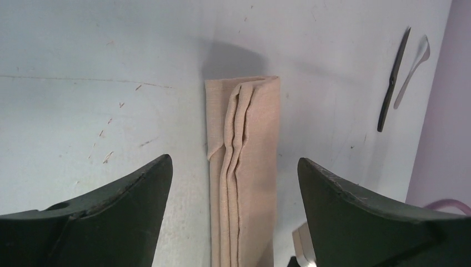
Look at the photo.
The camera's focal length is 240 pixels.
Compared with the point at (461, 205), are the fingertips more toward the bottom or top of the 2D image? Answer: top
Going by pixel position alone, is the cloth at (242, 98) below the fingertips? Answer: no
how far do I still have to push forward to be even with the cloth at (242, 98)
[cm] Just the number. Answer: 8.3
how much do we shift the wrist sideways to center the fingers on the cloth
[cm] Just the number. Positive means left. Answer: -0.8
